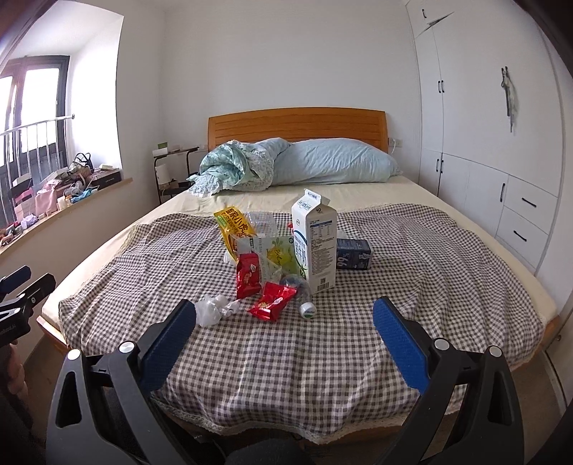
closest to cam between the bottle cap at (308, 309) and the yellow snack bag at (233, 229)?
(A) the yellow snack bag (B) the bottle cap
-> B
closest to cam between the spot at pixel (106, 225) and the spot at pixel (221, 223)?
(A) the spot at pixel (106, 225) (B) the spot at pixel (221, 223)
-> B
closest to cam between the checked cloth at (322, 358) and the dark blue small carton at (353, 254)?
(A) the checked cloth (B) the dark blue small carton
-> A
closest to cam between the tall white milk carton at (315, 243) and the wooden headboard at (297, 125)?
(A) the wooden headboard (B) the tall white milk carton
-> B
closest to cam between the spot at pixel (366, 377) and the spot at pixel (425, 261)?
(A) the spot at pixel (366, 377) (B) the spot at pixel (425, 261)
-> A
